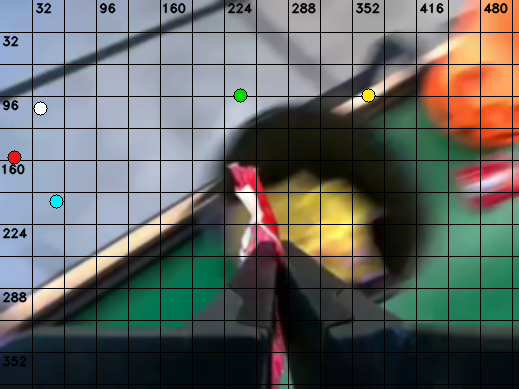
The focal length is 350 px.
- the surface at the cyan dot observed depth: 1.28 m
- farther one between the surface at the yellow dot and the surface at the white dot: the surface at the white dot
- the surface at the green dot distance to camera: 1.62 m
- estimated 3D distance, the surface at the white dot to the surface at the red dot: 0.26 m
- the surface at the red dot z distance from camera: 1.34 m
